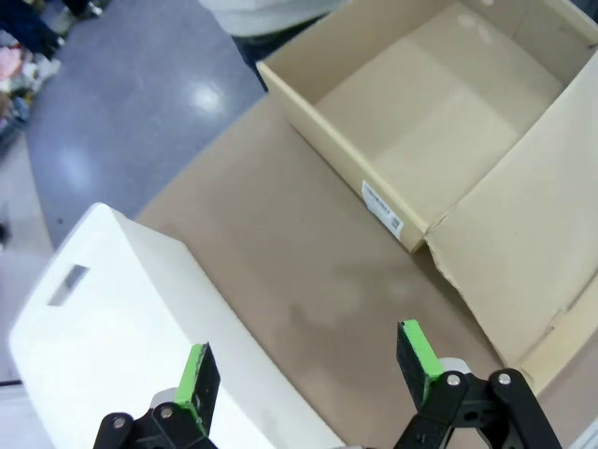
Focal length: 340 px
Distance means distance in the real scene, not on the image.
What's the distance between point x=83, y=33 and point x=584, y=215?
About 3238 millimetres
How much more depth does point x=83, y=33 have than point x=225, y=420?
About 1880 millimetres
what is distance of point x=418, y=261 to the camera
About 341 millimetres
